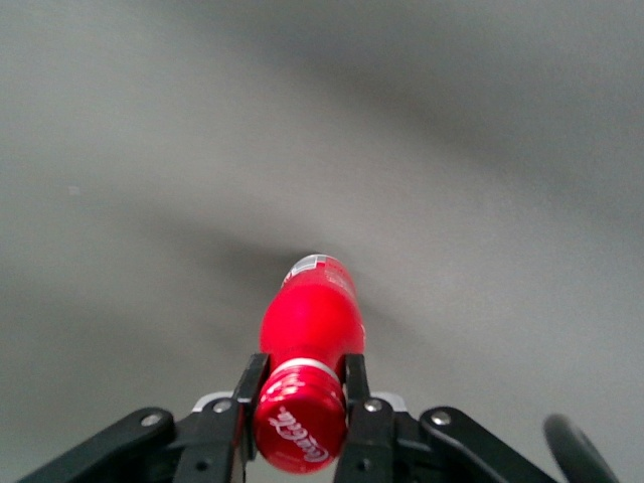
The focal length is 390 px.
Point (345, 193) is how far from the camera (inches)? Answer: 11.7
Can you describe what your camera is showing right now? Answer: I see a red bottle with a red cap that has white Coca-Cola lettering on it, positioned at my black gripper. Behind it is a plain grey surface with soft shadows across it.
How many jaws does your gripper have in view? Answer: Two jaws.
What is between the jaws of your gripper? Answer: A red bottle is between the jaws of my gripper.
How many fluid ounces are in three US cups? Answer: There are 24 US fluid ounces in three US cups.
